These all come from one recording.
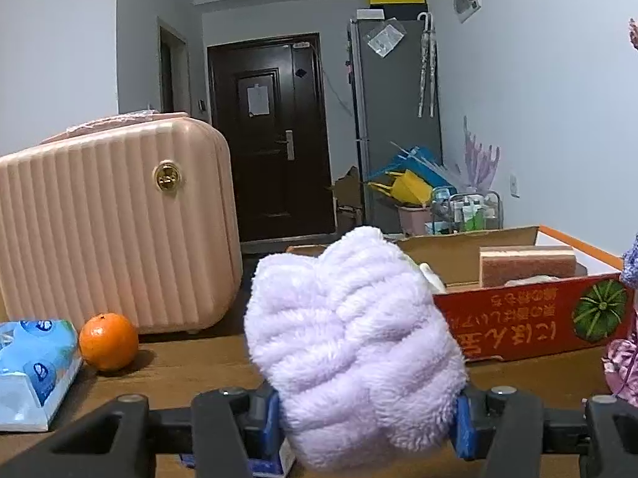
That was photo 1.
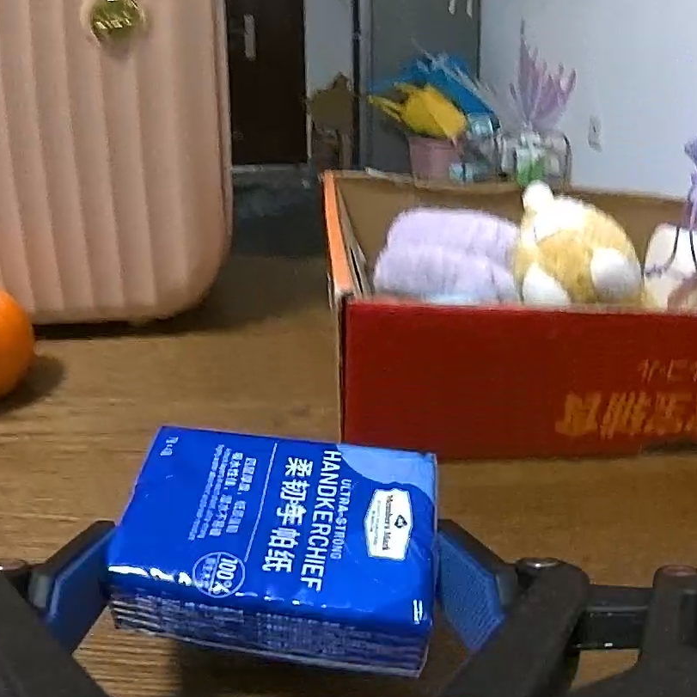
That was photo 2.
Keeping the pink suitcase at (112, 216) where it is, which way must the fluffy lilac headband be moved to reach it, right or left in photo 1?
left
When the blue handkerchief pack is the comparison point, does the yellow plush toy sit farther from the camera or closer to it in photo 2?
farther
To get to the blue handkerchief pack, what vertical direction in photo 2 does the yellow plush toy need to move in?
down
